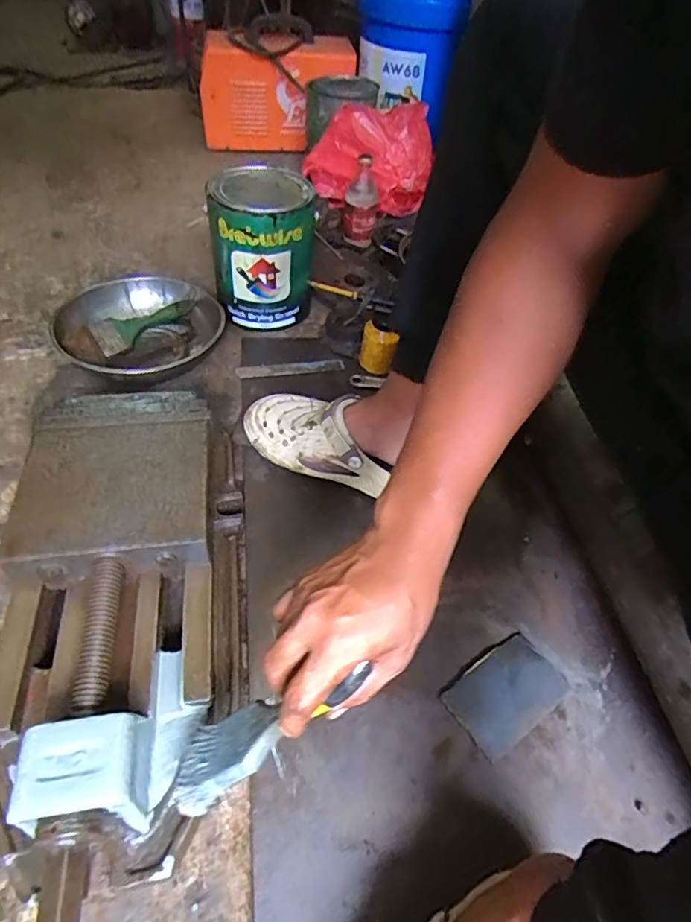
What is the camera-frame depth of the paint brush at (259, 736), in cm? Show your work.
Edge pixels: (179, 814), (369, 662)
True size across the line of sight ≈ 16.6 cm
Size in the image = √((369 - 179)² + (814 - 662)²) = 243 px
Focal length ≈ 520 px
Depth = focal length · true size / size in the image = 520 · 16.6 / 243 = 35.5 cm
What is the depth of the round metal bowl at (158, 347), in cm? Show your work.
Edge pixels: (50, 329), (224, 329)
True size across the line of sight ≈ 27.1 cm
Size in the image = 224 - 50 = 174 px
Depth = focal length · true size / size in the image = 520 · 27.1 / 174 = 81.0 cm
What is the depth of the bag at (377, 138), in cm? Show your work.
Edge pixels: (303, 160), (432, 160)
True size across the line of sight ≈ 26.3 cm
Size in the image = 432 - 303 = 129 px
Depth = focal length · true size / size in the image = 520 · 26.3 / 129 = 106.0 cm
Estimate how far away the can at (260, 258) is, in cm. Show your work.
Edge pixels: (260, 164), (260, 331)
True size across the line of sight ≈ 27.5 cm
Size in the image = 331 - 164 = 167 px
Depth = focal length · true size / size in the image = 520 · 27.5 / 167 = 85.6 cm
